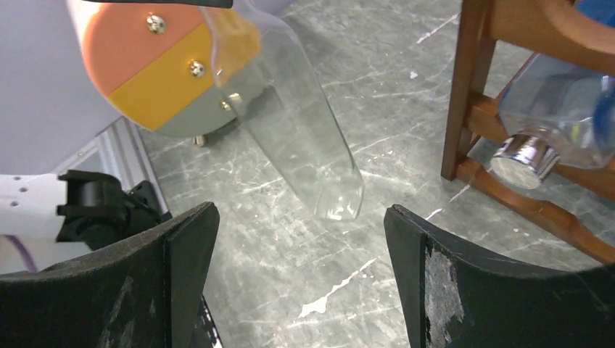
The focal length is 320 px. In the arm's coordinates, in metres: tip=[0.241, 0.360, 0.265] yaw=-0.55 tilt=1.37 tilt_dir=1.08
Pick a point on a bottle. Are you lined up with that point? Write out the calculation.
Bottle: pixel (556, 110)
Where the gripper would land if lowered vertically: (371, 288)
Gap right in the picture ≈ 0.151 m
Gap up in the picture ≈ 0.076 m
Picture right, in the arm's axes = (cos(yaw), sin(yaw)) = (cos(-0.55), sin(-0.55)) = (0.853, -0.523)
Picture up, in the arm's axes = (-sin(yaw), cos(yaw)) = (0.523, 0.853)
Move = gap right · picture right + gap up · picture up = 0.151 · (0.853, -0.523) + 0.076 · (0.523, 0.853) = (0.169, -0.014) m
Goal = tip + move = (0.241, 0.360) + (0.169, -0.014) = (0.410, 0.346) m
Distance to move = √(0.169² + (-0.014)²) = 0.170 m
Lined up (within 0.02 m)? 0.170 ≥ 0.02, so no
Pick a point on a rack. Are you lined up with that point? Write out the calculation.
Rack: pixel (541, 25)
Where the gripper would land if lowered vertically: (371, 288)
Gap right in the picture ≈ 0.132 m
Gap up in the picture ≈ 0.095 m
Picture right, in the arm's axes = (cos(yaw), sin(yaw)) = (cos(-0.55), sin(-0.55)) = (0.853, -0.523)
Picture up, in the arm's axes = (-sin(yaw), cos(yaw)) = (0.523, 0.853)
Move = gap right · picture right + gap up · picture up = 0.132 · (0.853, -0.523) + 0.095 · (0.523, 0.853) = (0.162, 0.012) m
Goal = tip + move = (0.241, 0.360) + (0.162, 0.012) = (0.403, 0.372) m
Distance to move = √(0.162² + 0.012²) = 0.162 m
Lined up (within 0.02 m)? 0.162 ≥ 0.02, so no
